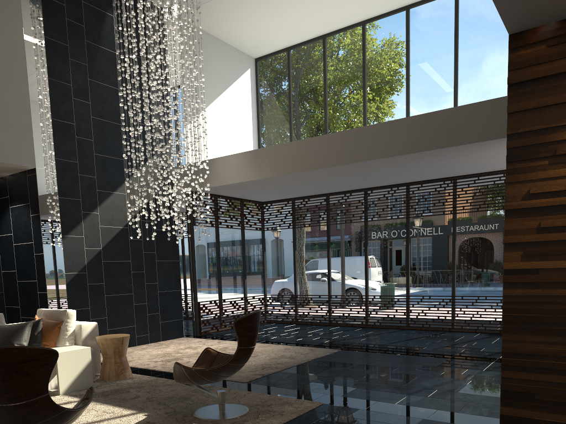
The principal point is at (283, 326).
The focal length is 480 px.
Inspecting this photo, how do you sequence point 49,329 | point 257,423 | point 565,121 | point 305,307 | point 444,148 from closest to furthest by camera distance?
point 565,121 < point 257,423 < point 49,329 < point 444,148 < point 305,307

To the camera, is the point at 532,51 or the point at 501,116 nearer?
the point at 532,51

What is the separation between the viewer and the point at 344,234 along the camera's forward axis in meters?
9.91

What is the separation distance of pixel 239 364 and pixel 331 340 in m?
4.34

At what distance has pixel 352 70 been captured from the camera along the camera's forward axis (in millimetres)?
9398

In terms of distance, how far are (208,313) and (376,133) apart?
468cm

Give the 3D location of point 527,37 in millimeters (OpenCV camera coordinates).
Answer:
(1630, -1925, 3175)

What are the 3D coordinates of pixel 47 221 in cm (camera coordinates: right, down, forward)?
(-341, -152, 692)

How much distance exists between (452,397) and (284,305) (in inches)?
266

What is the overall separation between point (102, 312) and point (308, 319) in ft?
14.8

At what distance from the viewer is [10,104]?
643 centimetres

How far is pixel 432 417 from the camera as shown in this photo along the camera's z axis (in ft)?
13.0

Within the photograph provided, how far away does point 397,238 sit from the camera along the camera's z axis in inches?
365

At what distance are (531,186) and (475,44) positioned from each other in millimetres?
6381

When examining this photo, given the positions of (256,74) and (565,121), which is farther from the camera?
(256,74)

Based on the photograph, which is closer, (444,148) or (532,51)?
(532,51)

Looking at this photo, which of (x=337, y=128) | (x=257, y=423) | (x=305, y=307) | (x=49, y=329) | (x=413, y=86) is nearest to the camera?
(x=257, y=423)

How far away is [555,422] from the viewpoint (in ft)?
11.0

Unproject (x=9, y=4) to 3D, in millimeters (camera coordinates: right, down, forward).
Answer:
(-3650, -4308, 6364)

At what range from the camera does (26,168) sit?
266 inches

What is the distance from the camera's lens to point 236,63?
10.1 meters

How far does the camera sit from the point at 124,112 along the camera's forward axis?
790 cm

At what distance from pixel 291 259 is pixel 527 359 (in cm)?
767
